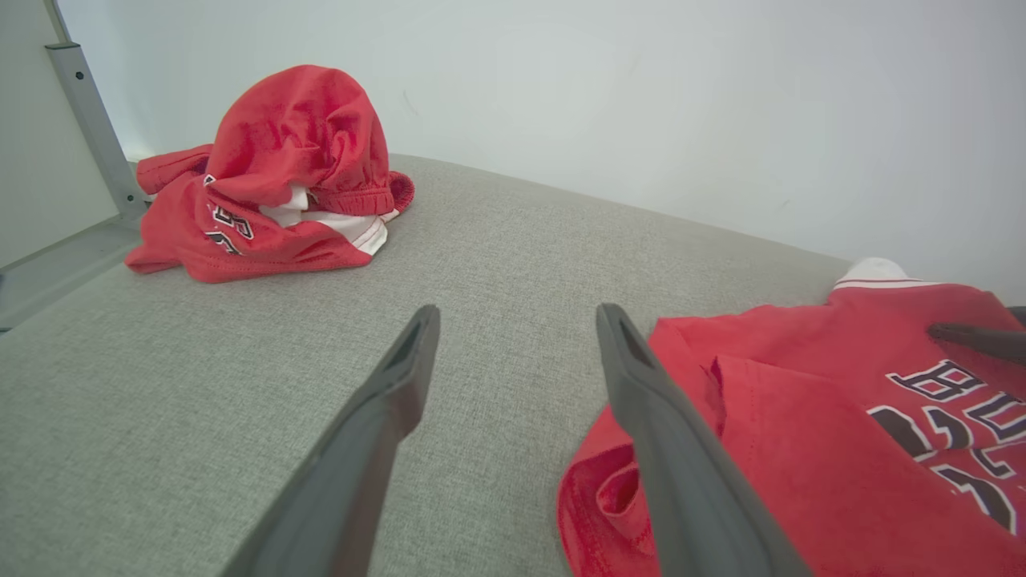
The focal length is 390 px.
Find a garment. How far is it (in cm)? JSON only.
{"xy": [279, 197], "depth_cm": 21.5}
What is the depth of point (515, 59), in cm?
54.1
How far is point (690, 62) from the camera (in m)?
0.496
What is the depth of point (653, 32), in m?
0.487
